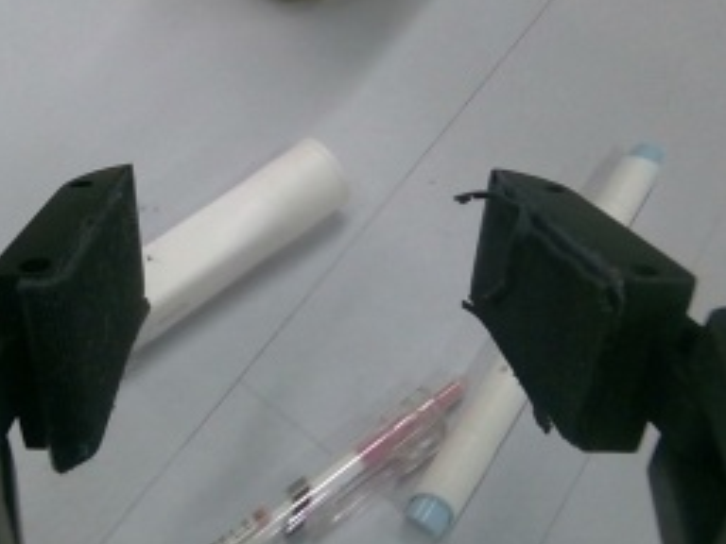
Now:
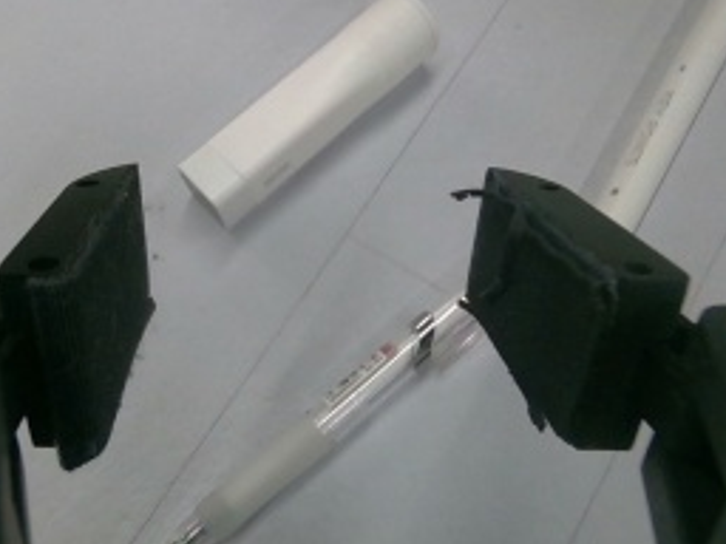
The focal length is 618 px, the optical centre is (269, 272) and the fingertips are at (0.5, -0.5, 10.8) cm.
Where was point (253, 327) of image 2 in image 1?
[129, 473]
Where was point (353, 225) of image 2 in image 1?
[246, 370]
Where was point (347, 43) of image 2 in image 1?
[256, 189]
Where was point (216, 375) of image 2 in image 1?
[83, 523]
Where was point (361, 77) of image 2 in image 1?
[269, 223]
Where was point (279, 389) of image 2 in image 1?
out of view
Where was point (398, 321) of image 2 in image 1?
[277, 483]
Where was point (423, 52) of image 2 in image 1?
[335, 201]
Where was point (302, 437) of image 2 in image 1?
out of view
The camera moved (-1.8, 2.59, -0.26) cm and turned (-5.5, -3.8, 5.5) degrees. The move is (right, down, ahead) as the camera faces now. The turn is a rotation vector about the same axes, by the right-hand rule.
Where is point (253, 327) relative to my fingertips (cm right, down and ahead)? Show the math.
Same point in image 1: (129, 473)
Lens distortion: small
Corrected for the turn = (129, 473) rotated by (5.5, 3.8, -5.5) degrees = (191, 417)
Disparity in y = 417 - 327 = 90 px
Pixels from centre = 417 - 272 = 145 px
Depth = (focal length × move down - pixels from centre × move ahead) / disparity = (618 × 2.59 - 145 × (-0.26)) / 90 = (1600.62 - (-37.7)) / 90 = 1638.32 / 90 = 18.2 cm
Right of the camera = (x - centre x) × depth / focal length = (253 - 269) × 18.2 / 618 = -0.5 cm
Down from the camera = (y - centre y) × depth / focal length = (327 - 272) × 18.2 / 618 = 1.6 cm
Offset = (right, down, depth) - fingertips = (-0.5, 1.6, 18.2) - (0.5, -0.5, 10.8) = (-1.0, 2.1, 7.4) cm
Between the fingers? no
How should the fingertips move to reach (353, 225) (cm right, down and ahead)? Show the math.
Same point in image 1: (246, 370)
Lens distortion: small
Corrected for the turn = (246, 370) rotated by (5.5, 3.8, -5.5) degrees = (294, 310)
Disparity in y = 310 - 225 = 85 px
Pixels from centre = 310 - 272 = 38 px
Depth = (focal length × move down - pixels from centre × move ahead) / disparity = (618 × 2.59 - 38 × (-0.26)) / 85 = (1600.62 - (-9.88)) / 85 = 1610.5 / 85 = 18.9 cm
Right of the camera = (x - centre x) × depth / focal length = (353 - 269) × 18.9 / 618 = 2.6 cm
Down from the camera = (y - centre y) × depth / focal length = (225 - 272) × 18.9 / 618 = -1.4 cm
Offset = (right, down, depth) - fingertips = (2.6, -1.4, 18.9) - (0.5, -0.5, 10.8) = (2.1, -0.9, 8.1) cm
Between the fingers? no
